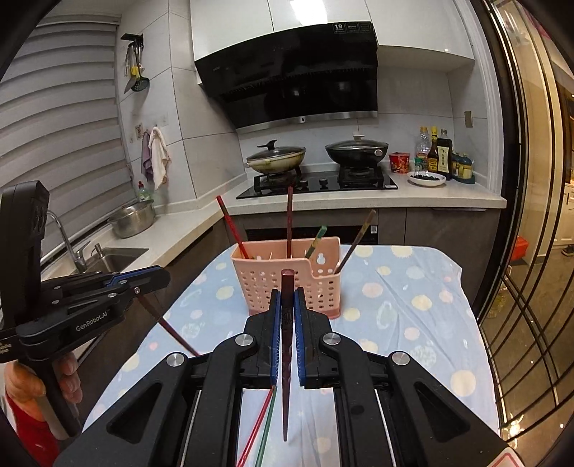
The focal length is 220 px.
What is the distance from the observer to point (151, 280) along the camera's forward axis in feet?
0.523

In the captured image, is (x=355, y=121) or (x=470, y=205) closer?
(x=470, y=205)

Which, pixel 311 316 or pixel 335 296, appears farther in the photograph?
pixel 335 296

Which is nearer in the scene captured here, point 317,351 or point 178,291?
point 317,351

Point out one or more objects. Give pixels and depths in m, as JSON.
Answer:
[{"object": "sink", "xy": [114, 257], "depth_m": 0.745}, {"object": "green chopstick", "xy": [267, 428], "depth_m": 0.227}, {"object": "pink perforated basket", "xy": [263, 278], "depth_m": 0.382}]

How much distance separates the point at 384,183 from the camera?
914 millimetres

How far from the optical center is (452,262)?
498 millimetres

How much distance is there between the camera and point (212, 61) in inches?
31.58

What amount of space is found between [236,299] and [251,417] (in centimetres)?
28.1

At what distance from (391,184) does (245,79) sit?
87.1cm

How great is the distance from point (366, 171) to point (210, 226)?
78.4 cm

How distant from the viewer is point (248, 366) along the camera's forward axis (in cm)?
6.5

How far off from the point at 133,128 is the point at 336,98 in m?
1.137

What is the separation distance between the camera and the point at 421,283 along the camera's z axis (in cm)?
43.6

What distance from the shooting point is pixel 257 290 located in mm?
400

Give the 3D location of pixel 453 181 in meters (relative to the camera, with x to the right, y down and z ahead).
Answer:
(0.846, -0.311, 0.884)

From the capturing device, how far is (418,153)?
1.060 m

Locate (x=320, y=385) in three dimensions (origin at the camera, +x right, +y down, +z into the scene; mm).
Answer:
(10, 47, 61)
